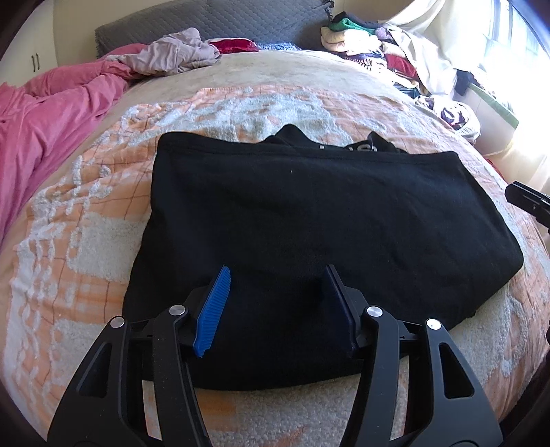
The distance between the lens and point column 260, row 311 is 111 mm.
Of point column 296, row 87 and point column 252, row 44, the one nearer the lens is point column 296, row 87.
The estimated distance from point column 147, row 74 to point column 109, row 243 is 917 mm.
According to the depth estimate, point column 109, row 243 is 156 mm from the camera.
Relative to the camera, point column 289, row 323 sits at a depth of 109 mm.
